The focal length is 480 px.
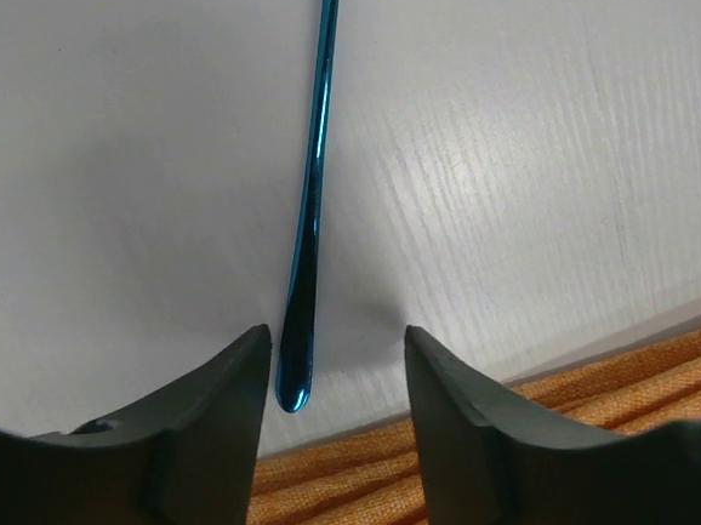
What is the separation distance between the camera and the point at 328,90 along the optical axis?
13.3 centimetres

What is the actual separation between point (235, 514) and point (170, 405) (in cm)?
3.4

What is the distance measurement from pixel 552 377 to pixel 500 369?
0.060 ft

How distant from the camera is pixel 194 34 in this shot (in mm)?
126

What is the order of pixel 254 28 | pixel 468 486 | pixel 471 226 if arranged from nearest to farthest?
pixel 468 486 → pixel 254 28 → pixel 471 226

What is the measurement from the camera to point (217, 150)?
134 mm

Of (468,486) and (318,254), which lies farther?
(318,254)

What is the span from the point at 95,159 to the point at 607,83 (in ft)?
0.486

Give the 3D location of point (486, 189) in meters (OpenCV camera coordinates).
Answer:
(0.041, -0.022, 0.146)

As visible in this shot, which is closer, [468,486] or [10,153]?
[468,486]

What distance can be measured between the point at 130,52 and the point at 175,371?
0.303ft

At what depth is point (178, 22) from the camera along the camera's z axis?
0.125 meters

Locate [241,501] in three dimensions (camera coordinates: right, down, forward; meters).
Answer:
(-0.025, 0.054, 0.104)

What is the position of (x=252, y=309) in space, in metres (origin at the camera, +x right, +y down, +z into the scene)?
(-0.030, 0.015, 0.146)

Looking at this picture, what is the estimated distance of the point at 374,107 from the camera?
0.136 m

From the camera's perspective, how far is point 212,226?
0.138 meters

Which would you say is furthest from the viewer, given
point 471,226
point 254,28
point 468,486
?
point 471,226

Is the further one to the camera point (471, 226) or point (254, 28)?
point (471, 226)

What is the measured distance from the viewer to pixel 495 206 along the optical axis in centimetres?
14.7

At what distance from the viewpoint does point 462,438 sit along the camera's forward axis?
7.8 cm

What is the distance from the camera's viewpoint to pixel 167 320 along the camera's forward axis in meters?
0.144

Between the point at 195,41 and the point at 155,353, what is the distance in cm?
9.1

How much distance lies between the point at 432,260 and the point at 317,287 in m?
0.037
